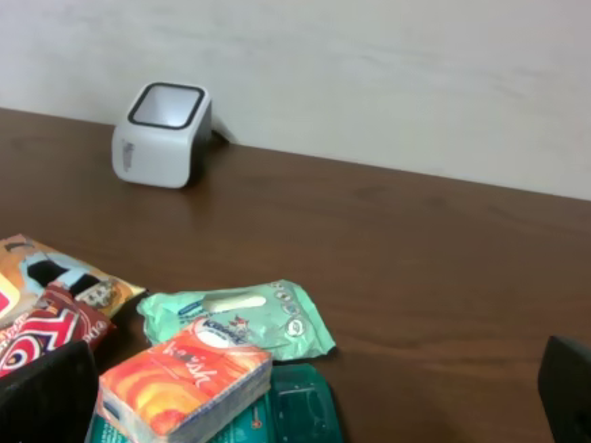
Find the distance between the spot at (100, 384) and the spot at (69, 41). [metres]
Roughly 0.535 metres in a straight line.

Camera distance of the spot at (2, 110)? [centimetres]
It's about 63.8 centimetres away.

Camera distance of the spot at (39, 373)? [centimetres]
That's 7.8 centimetres.

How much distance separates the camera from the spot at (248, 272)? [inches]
Roughly 14.9 inches.

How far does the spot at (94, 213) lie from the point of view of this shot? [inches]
17.2 inches or so.

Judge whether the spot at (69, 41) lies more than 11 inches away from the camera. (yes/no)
yes

